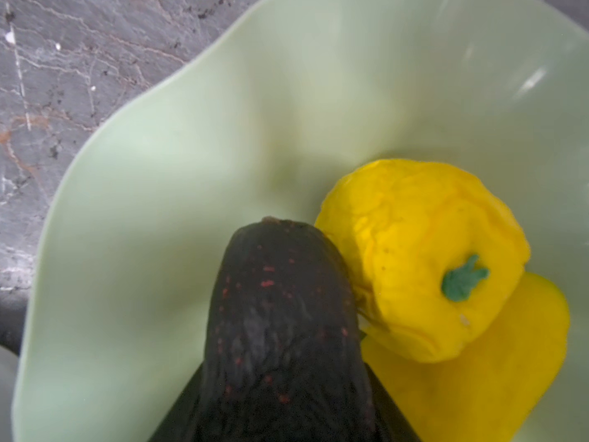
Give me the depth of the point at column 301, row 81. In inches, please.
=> around 3.8 in
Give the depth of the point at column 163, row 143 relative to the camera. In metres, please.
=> around 0.077 m
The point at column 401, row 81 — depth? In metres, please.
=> around 0.090 m
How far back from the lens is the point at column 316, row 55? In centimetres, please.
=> around 9.0 cm
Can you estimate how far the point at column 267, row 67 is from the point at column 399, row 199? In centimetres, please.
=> around 6.0 cm
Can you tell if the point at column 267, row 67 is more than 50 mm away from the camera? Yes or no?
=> yes
